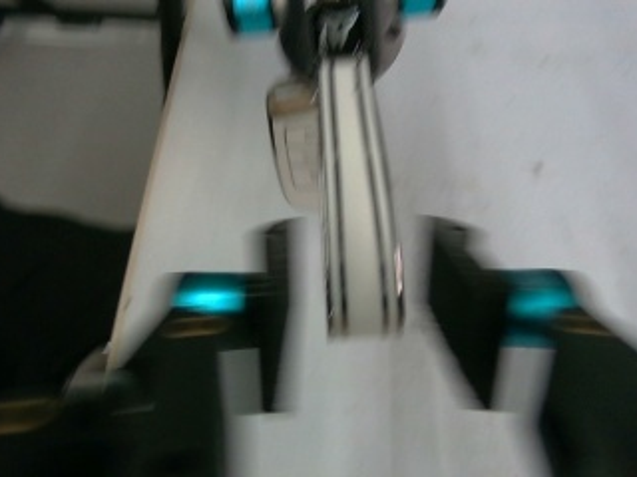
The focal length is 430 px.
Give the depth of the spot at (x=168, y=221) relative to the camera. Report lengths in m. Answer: 0.271 m
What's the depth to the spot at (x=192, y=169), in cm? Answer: 29.3 cm
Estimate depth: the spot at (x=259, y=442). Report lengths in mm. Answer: 207 mm
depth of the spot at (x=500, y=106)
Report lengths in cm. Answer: 33.5 cm
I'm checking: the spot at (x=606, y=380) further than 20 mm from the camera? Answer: Yes
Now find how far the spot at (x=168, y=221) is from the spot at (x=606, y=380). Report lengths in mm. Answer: 252 mm
